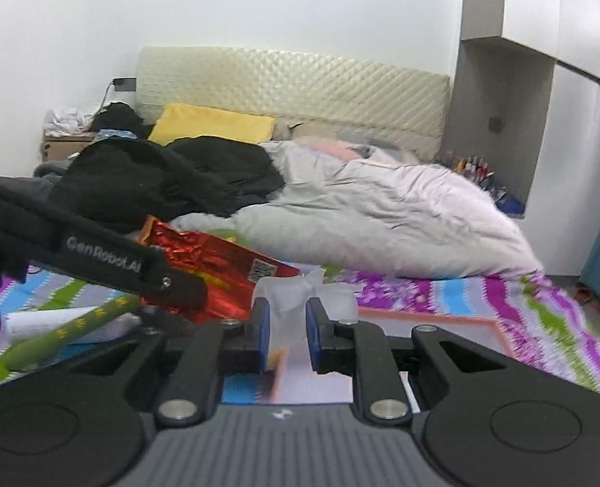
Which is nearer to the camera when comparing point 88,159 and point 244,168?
point 88,159

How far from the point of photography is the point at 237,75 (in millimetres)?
1857

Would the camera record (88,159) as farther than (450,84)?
No

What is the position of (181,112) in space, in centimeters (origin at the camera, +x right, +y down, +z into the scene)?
(-65.4, -72.4, 183.0)

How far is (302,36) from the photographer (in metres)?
1.816

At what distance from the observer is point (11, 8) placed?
3.475ft

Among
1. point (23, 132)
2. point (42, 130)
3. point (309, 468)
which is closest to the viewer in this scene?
point (309, 468)

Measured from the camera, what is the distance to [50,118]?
64.22 inches

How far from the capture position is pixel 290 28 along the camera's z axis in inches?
70.77

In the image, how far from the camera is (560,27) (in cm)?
122.7

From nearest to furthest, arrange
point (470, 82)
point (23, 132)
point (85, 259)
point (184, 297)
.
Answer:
point (85, 259) < point (184, 297) < point (23, 132) < point (470, 82)

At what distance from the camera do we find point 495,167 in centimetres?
199.6

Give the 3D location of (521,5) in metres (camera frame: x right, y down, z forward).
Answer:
(1.093, -1.121, 1.203)

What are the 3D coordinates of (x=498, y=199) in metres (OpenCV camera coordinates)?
(1.083, -0.225, 1.738)

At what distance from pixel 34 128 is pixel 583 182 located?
3197 millimetres

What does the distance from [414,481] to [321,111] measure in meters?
2.043

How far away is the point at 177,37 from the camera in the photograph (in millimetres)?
1825

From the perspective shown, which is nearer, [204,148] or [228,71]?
[204,148]

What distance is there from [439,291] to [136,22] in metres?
2.228

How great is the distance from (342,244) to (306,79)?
1437 millimetres

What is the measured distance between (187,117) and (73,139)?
67.2cm

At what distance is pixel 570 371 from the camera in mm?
516

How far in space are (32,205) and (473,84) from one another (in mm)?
2279
